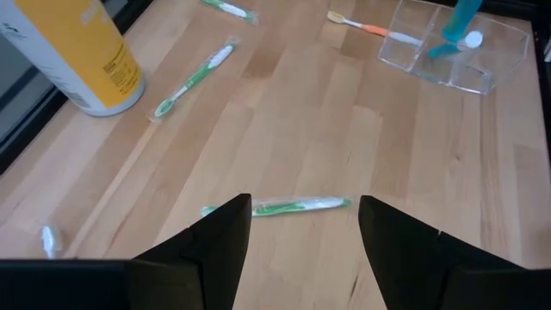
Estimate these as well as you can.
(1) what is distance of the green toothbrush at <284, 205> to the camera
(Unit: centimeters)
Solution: 35 cm
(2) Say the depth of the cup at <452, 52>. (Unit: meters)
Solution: 0.41 m
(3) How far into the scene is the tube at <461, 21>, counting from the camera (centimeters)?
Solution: 37 cm
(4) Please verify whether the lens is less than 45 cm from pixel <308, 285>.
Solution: Yep
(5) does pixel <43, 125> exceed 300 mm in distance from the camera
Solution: Yep
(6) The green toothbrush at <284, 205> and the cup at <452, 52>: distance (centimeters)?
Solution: 34 cm
